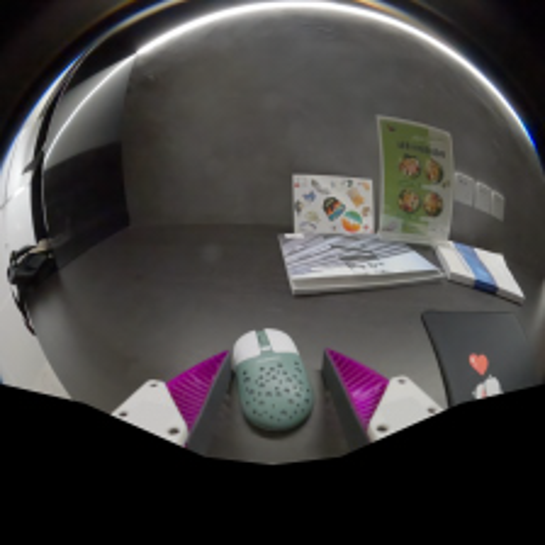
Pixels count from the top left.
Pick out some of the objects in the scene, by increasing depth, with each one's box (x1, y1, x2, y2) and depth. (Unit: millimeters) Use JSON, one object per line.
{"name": "green computer mouse", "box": [231, 328, 314, 431], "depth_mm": 130}
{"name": "green food flyer", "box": [377, 117, 455, 243], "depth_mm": 357}
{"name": "white book", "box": [280, 234, 443, 294], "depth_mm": 368}
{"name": "white book", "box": [292, 173, 375, 234], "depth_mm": 498}

